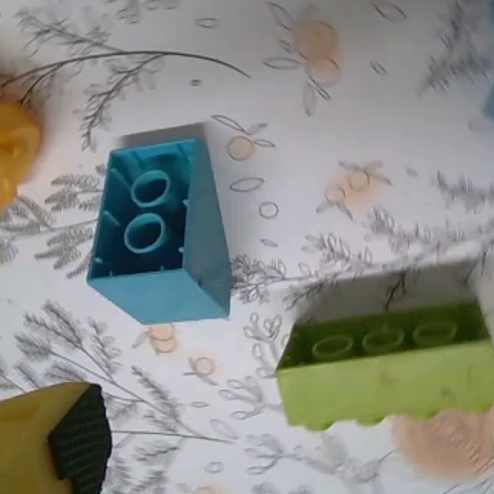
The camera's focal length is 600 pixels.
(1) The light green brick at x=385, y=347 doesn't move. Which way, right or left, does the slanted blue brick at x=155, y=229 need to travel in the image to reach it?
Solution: right
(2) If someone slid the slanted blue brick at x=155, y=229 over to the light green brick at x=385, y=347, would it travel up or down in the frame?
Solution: down
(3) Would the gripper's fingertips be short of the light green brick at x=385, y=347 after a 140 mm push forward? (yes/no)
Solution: No
